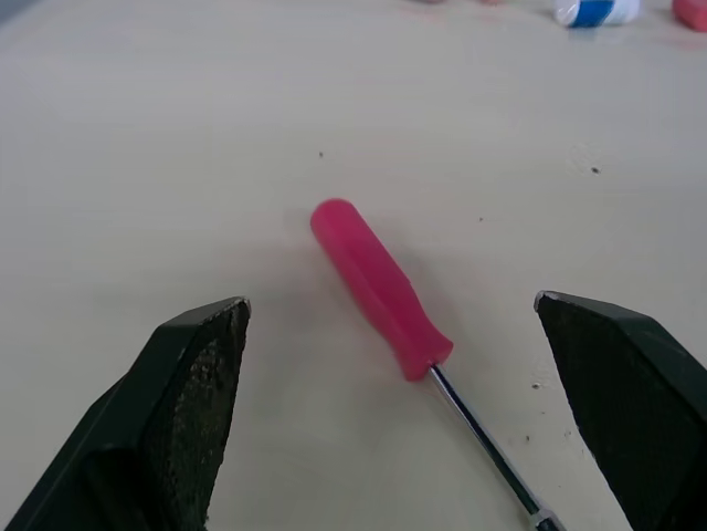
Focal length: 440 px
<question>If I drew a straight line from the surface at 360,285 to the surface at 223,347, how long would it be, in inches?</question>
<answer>3.7 inches</answer>
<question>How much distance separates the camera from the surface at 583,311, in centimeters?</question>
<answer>8.4 centimeters</answer>
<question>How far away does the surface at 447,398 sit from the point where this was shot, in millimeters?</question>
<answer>148 millimeters</answer>
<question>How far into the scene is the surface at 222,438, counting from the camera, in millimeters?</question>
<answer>83 millimeters</answer>
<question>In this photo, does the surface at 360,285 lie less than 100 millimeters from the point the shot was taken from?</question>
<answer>No</answer>
